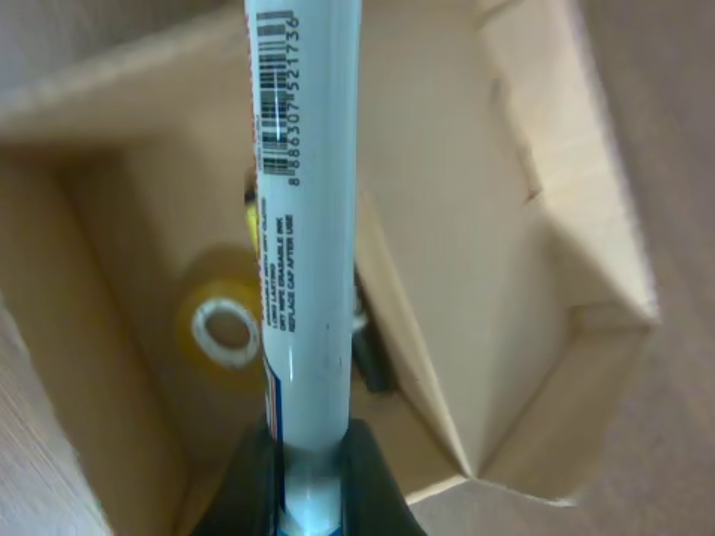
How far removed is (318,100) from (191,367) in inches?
9.24

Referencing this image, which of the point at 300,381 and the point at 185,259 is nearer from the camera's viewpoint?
the point at 300,381

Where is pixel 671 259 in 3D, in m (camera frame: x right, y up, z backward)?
(0.187, 0.005, -0.308)

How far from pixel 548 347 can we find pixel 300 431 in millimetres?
198

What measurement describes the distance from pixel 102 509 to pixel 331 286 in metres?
0.157

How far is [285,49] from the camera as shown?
0.062 m

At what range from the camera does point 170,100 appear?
21.0 cm

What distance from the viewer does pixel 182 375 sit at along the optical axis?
266 millimetres

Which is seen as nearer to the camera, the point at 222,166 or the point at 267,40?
the point at 267,40

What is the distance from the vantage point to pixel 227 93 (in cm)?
23.8

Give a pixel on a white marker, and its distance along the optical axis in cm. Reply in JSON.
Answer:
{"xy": [304, 224], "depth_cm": 6.8}

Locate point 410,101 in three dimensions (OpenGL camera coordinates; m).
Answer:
(0.022, 0.070, -0.206)

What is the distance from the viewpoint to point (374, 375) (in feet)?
0.880

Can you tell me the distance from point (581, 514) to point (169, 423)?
0.262 m

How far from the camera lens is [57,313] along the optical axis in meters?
0.192

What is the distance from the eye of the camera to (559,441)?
0.197m

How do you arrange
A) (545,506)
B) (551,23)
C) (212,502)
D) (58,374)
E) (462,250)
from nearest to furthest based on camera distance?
(212,502) < (58,374) < (462,250) < (551,23) < (545,506)

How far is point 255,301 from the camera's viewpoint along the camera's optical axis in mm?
263

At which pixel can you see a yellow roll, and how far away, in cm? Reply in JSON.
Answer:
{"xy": [224, 331], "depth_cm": 26.8}
